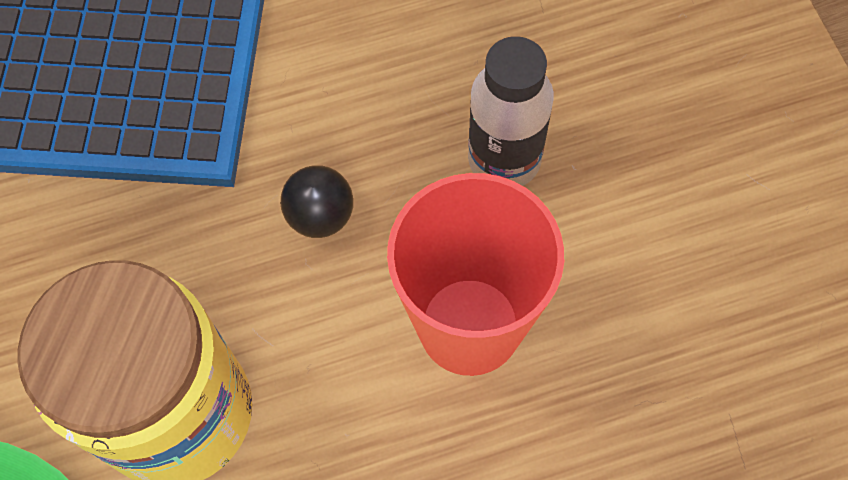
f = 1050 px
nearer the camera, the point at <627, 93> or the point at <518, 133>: the point at <518, 133>
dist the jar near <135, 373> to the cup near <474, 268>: 7.8 in
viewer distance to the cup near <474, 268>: 21.9 in
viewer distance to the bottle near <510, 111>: 20.6 in
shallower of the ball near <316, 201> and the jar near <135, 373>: the jar
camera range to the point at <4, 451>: 20.6 in
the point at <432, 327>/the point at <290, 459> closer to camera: the point at <432, 327>
